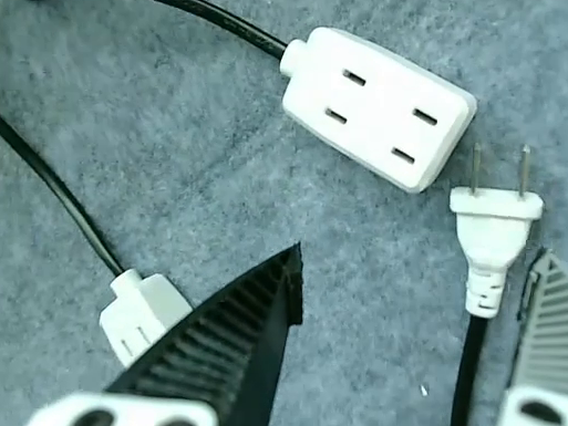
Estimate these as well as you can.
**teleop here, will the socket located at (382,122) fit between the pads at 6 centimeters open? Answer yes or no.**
Yes

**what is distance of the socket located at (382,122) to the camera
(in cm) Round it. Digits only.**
14

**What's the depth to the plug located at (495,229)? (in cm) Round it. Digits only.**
14

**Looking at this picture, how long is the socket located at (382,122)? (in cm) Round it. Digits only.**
6

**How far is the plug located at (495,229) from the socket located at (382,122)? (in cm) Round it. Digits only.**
4

